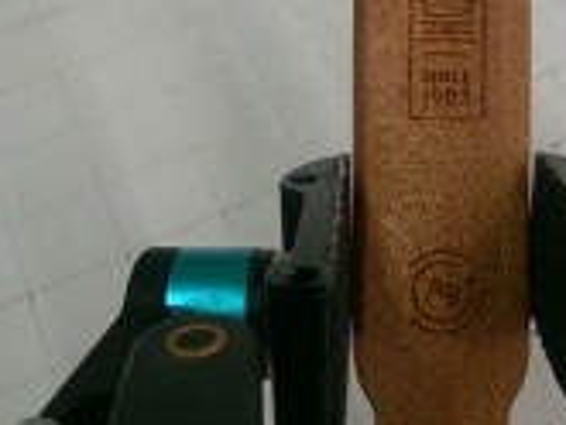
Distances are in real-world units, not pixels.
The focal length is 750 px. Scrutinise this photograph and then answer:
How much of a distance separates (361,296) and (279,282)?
0.02m

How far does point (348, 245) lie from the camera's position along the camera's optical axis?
0.293ft

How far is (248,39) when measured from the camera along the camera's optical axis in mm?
207

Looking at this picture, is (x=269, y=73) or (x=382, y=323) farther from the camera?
(x=269, y=73)

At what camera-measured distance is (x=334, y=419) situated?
0.250ft

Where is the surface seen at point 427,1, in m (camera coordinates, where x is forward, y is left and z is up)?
(0.086, -0.017, 0.025)

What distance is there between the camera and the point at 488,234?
0.285ft

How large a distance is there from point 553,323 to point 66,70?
0.16m

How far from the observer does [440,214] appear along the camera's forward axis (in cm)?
8.7

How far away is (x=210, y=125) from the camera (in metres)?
0.20

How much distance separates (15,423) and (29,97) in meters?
0.09

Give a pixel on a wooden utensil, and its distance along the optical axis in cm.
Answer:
[447,125], 8.6 cm

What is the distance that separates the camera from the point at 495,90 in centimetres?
8.5

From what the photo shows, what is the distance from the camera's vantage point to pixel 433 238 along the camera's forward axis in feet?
0.29

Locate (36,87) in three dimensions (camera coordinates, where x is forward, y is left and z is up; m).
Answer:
(0.207, 0.065, 0.034)

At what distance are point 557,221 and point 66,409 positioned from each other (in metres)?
0.06

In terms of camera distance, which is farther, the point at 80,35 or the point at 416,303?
the point at 80,35
